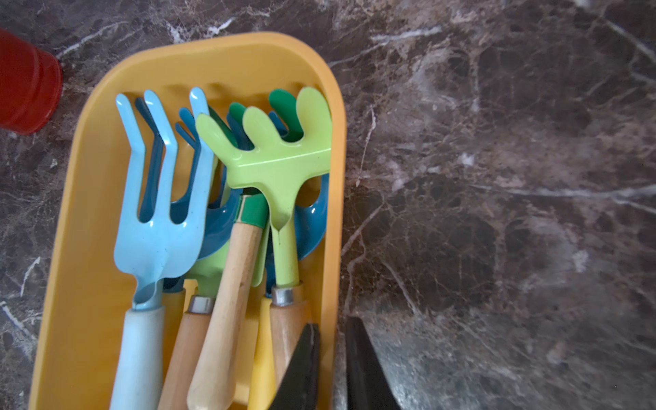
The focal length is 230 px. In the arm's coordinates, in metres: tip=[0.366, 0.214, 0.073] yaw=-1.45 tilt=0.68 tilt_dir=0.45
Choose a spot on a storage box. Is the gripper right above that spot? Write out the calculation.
Storage box: at (89, 248)
Where the gripper would land: (326, 336)
Error right in the picture ≈ -0.153 m
Error up in the picture ≈ 0.033 m
Picture right, in the arm's axes = (cos(yaw), sin(yaw)) = (cos(-1.45), sin(-1.45)) = (0.121, -0.993)
Picture up, in the arm's axes = (-sin(yaw), cos(yaw)) = (0.993, 0.121)
Move = error right × picture right + error up × picture up = -0.153 × (0.121, -0.993) + 0.033 × (0.993, 0.121) = (0.014, 0.156) m
New position = tip + move = (0.366, 0.214) + (0.014, 0.156) = (0.380, 0.370) m
Length of the move = √(0.014² + 0.156²) = 0.157 m
Lined up (within 0.02 m)? 0.157 ≥ 0.02, so no
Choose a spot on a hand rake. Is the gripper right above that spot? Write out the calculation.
Hand rake: at (280, 160)
Where the gripper would land: (326, 336)
Error right in the picture ≈ -0.033 m
Error up in the picture ≈ 0.081 m
Picture right, in the arm's axes = (cos(yaw), sin(yaw)) = (cos(-1.45), sin(-1.45)) = (0.121, -0.993)
Picture up, in the arm's axes = (-sin(yaw), cos(yaw)) = (0.993, 0.121)
Move = error right × picture right + error up × picture up = -0.033 × (0.121, -0.993) + 0.081 × (0.993, 0.121) = (0.076, 0.043) m
New position = tip + move = (0.366, 0.214) + (0.076, 0.043) = (0.442, 0.257) m
Length of the move = √(0.076² + 0.043²) = 0.087 m
Lined up (within 0.02 m)? 0.087 ≥ 0.02, so no
